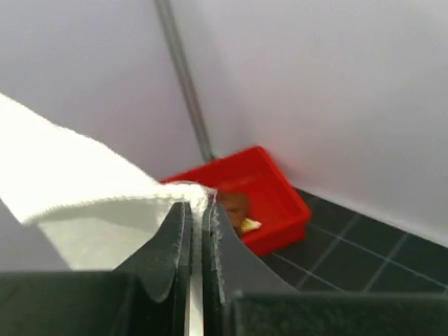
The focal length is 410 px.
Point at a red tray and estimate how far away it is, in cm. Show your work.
Location: (249, 172)
Endpoints: (210, 162), (303, 236)
Apparent span = √((303 - 210)² + (236 - 162)²) = 119 px
Physical span ≈ 29.2 cm
Distance = focal length × physical span / apparent span = 410 × 29.2 / 119 = 100.6 cm
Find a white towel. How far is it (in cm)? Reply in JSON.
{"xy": [59, 179], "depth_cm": 18.4}
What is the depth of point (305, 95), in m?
0.845
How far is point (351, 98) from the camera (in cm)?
76.7
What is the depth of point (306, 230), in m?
0.920
